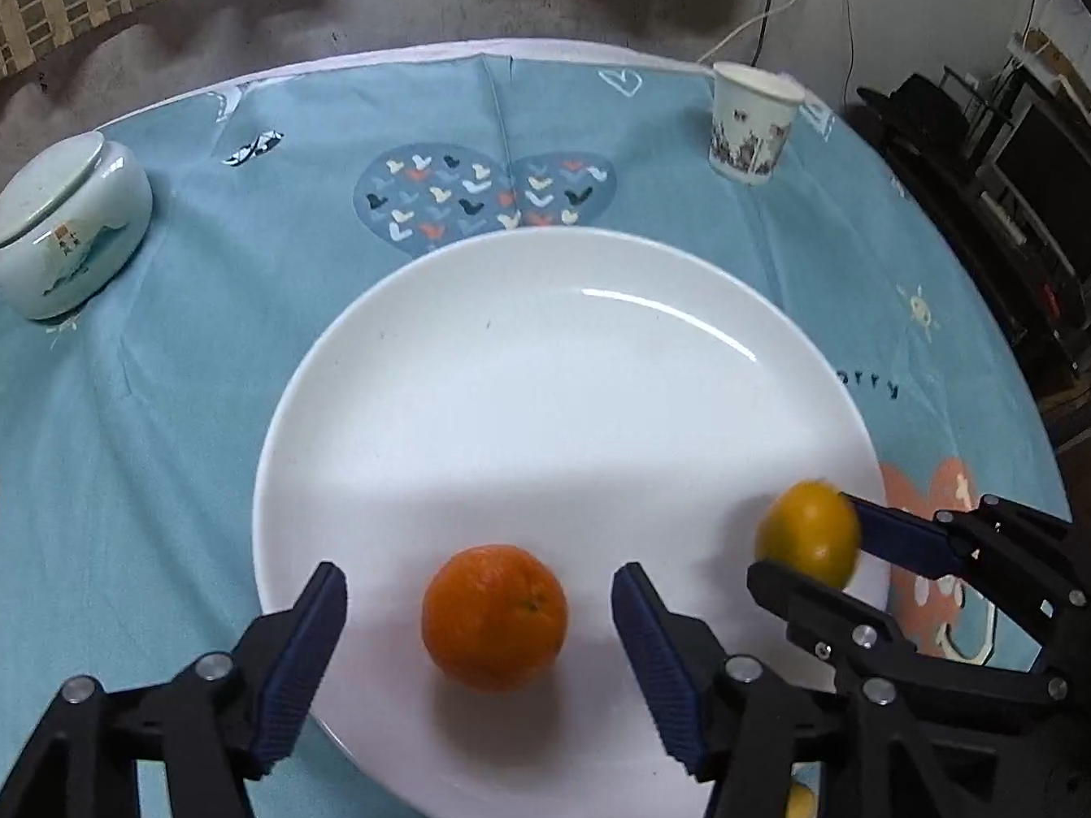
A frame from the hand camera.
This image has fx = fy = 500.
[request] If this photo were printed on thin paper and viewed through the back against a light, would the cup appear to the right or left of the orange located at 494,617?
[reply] left
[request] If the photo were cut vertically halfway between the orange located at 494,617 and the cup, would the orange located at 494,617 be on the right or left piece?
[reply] left
